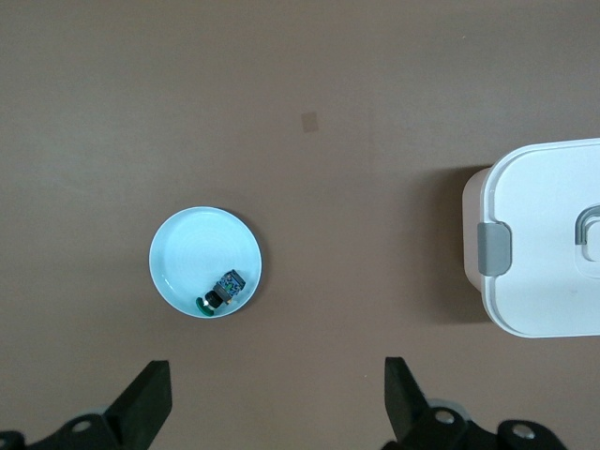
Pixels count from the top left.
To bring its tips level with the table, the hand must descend 43.4cm.
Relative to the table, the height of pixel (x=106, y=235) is 0.0cm.
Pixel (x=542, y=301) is 15.5cm above the table.
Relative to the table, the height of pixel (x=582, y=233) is 15.5cm.
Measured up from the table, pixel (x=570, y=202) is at 15.4cm.
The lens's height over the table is 58.9cm.
